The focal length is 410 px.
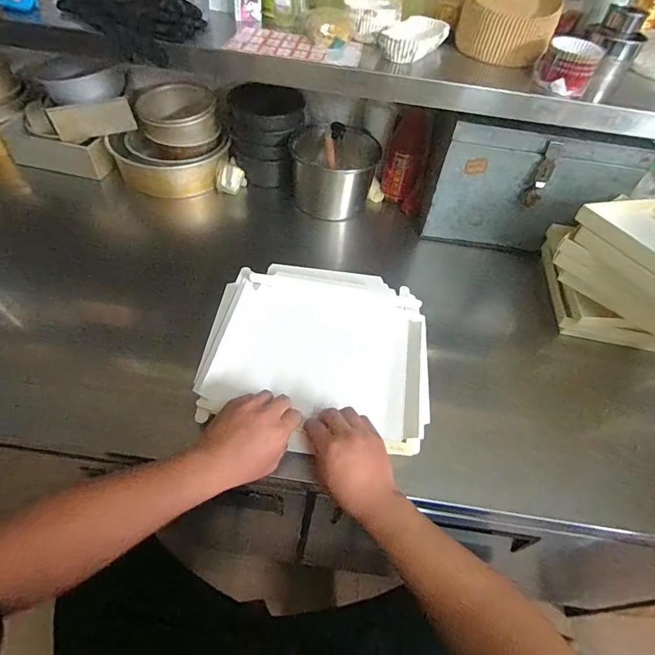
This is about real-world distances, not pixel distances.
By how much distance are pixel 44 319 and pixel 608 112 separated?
4.907ft

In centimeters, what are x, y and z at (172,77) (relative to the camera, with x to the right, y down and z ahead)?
(-32.5, -52.5, 87.2)

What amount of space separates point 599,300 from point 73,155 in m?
1.053

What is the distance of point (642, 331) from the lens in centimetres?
65.6

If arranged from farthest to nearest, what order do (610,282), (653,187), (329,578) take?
(329,578) → (653,187) → (610,282)

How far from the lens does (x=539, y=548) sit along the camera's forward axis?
1156 millimetres

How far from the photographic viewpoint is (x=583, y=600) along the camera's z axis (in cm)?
104.8

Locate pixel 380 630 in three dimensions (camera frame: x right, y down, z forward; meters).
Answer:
(0.080, 0.462, 0.633)

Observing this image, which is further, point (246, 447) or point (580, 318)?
point (580, 318)

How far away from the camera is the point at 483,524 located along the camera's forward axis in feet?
2.023

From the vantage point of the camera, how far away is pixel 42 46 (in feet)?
2.817

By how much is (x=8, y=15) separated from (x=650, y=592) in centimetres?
163.4

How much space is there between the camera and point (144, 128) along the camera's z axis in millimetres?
877

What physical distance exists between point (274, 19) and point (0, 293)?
3.492 ft

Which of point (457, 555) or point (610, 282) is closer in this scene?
point (457, 555)

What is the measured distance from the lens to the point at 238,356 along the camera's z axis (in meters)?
0.625

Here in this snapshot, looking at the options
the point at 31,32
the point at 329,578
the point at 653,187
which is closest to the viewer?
the point at 31,32

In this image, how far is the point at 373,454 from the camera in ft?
1.631

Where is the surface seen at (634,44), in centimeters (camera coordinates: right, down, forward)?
(48.8, -44.9, 65.9)

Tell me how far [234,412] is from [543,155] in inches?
26.36

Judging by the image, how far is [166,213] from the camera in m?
0.962

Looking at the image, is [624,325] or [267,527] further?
[267,527]

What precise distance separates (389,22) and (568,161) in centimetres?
38.2
